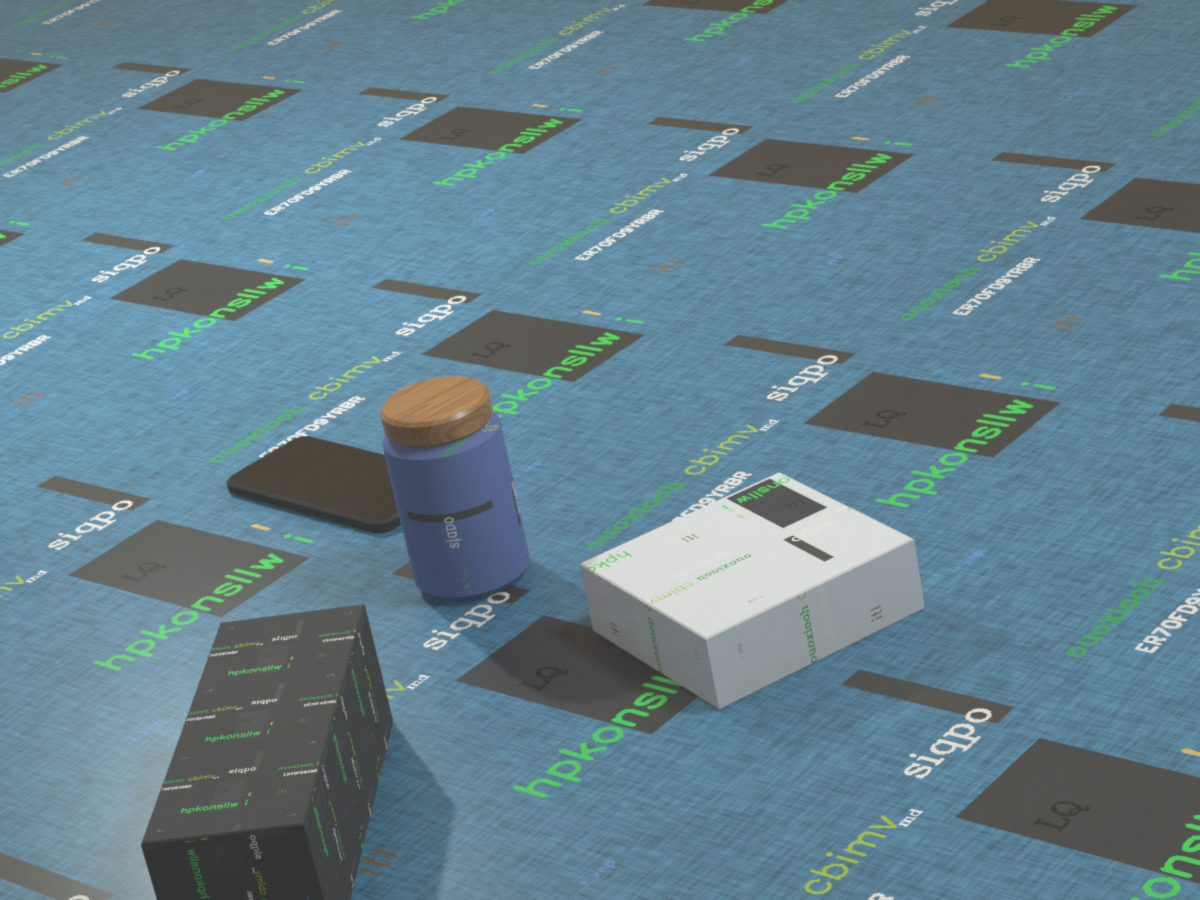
Question: How far is the box at pixel (274, 763) to the phone at pixel (323, 483)? I need it in feet.
Answer: 1.4 ft

Question: Which sits closer to the camera, the spot at pixel (789, 171) or the spot at pixel (300, 885), in this frame?
Answer: the spot at pixel (300, 885)

Question: From this vantage point, how far off is the jar at pixel (454, 488)? I need it in feet.
Answer: 5.2 ft

